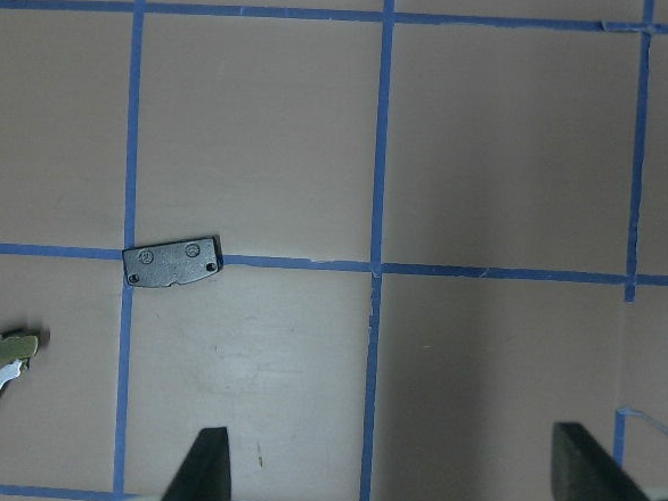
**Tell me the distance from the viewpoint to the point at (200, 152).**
approximately 51.2 centimeters

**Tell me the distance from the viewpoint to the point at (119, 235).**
approximately 51.7 centimeters

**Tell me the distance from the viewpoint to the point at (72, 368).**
approximately 52.3 centimeters

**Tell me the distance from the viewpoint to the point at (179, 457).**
approximately 52.1 centimeters

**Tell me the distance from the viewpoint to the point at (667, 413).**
approximately 50.0 centimeters

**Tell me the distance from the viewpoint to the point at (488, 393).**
approximately 50.7 centimeters

